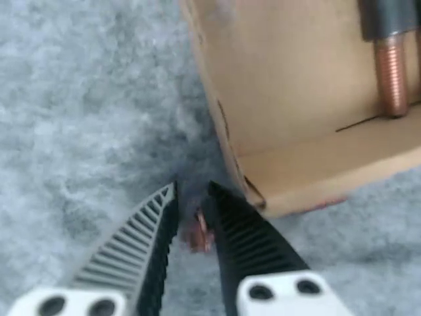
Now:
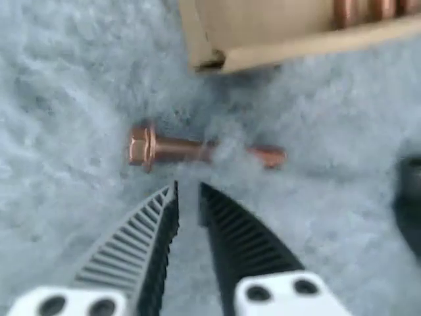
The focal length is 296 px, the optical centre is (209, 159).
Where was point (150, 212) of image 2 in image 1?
on the gripper
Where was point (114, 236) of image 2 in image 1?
on the gripper
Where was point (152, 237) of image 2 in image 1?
on the gripper
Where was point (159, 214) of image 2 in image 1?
on the gripper
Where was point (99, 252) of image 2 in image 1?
on the gripper
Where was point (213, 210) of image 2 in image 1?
on the gripper
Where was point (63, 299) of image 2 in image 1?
on the gripper
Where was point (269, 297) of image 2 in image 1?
on the gripper
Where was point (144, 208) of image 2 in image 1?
on the gripper
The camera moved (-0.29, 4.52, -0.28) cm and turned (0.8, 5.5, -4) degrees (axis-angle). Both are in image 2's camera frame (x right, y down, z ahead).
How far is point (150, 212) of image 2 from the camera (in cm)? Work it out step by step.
Match in image 1: it moves with the camera, so can't triangulate
Depth ≈ 10.6 cm
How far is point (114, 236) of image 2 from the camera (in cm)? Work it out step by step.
Match in image 1: it moves with the camera, so can't triangulate
Depth ≈ 9.4 cm
